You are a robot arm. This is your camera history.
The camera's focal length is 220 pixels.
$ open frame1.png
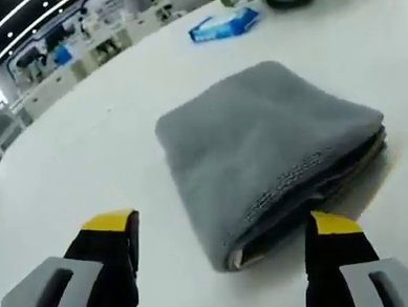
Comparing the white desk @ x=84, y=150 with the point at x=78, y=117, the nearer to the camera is the white desk @ x=84, y=150.
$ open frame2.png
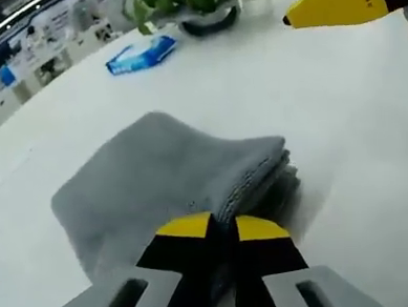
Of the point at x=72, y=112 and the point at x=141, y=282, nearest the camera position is the point at x=141, y=282.
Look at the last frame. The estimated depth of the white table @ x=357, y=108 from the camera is 8.2 inches.
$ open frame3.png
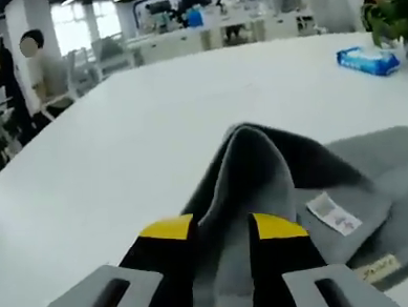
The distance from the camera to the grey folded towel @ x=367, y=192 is 6.6 inches.
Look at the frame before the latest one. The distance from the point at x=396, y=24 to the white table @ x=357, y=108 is 16.0 inches.
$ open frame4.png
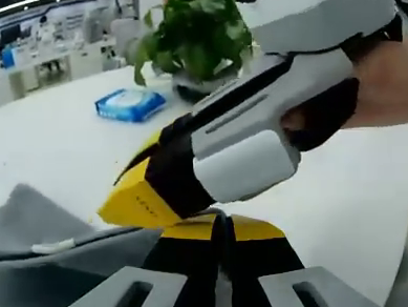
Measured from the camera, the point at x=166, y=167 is 3.2 inches away.
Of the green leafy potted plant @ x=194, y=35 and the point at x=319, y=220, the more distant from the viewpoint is the green leafy potted plant @ x=194, y=35.
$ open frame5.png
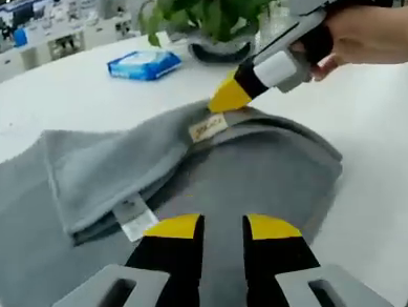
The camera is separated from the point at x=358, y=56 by 5.8 inches.
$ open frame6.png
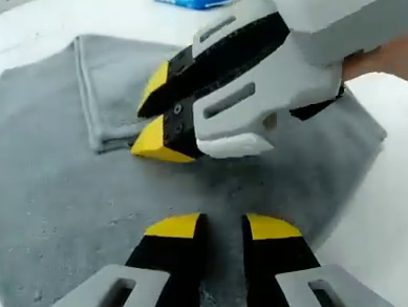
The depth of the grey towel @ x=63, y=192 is 4.8 inches.
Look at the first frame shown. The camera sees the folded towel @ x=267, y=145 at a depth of 5.9 inches.
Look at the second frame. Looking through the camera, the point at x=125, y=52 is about 21.0 inches away.
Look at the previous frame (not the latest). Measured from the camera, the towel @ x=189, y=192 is 7.5 inches away.
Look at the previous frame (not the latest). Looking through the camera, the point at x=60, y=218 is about 6.6 inches away.
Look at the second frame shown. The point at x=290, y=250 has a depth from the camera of 3.0 inches.
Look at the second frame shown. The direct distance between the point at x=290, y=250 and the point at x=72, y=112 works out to 20.2 inches.
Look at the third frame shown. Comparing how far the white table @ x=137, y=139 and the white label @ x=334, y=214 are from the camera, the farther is the white table.
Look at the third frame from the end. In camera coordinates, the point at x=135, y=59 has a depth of 21.2 inches.
